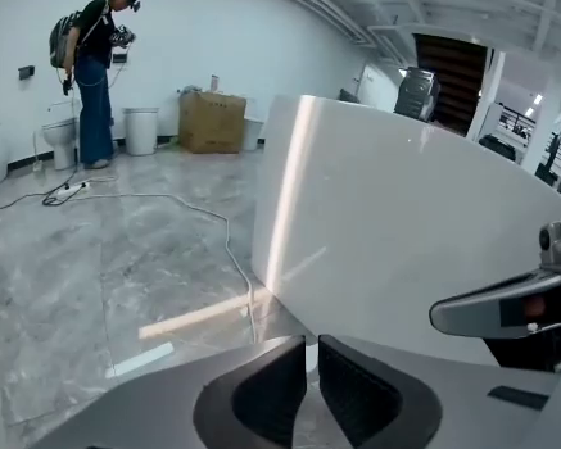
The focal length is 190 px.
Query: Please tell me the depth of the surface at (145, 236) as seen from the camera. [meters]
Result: 0.758
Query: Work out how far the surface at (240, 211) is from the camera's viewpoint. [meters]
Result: 1.084
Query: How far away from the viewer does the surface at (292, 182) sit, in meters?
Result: 0.434
